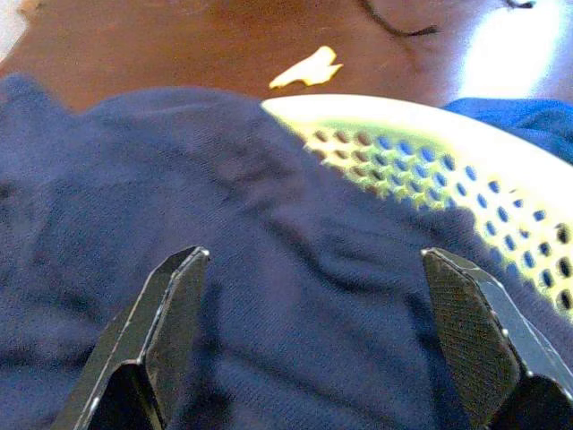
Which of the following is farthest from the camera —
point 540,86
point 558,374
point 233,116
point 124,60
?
point 124,60

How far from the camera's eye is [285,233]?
0.14 meters

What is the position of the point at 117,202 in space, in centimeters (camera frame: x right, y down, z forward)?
(-6.1, -0.5, 13.3)

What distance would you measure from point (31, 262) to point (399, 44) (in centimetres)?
33.9

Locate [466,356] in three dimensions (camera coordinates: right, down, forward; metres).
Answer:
(0.042, 0.032, 0.084)

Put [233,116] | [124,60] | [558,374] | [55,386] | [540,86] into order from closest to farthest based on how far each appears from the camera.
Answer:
[558,374] < [55,386] < [233,116] < [540,86] < [124,60]

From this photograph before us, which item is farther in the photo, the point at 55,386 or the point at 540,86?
the point at 540,86

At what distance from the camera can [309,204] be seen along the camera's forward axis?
149 millimetres

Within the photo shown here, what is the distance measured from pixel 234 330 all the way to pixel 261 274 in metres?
0.02

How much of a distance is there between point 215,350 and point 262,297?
0.88 inches

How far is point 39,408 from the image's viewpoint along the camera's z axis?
10.6 centimetres

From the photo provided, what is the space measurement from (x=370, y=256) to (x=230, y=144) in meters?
0.08

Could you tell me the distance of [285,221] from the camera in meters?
0.14

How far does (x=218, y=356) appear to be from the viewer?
0.11 metres

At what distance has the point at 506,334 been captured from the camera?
2.77 inches

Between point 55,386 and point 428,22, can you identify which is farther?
point 428,22

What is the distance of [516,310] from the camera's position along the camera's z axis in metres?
0.08

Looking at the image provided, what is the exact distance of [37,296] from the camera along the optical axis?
0.12 metres

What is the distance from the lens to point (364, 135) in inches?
7.14

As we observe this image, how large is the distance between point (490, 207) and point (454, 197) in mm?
16

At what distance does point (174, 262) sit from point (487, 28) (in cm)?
37.3

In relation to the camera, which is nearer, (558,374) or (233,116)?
(558,374)

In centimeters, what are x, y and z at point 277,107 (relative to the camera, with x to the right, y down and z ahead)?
(-0.4, -5.5, 18.5)
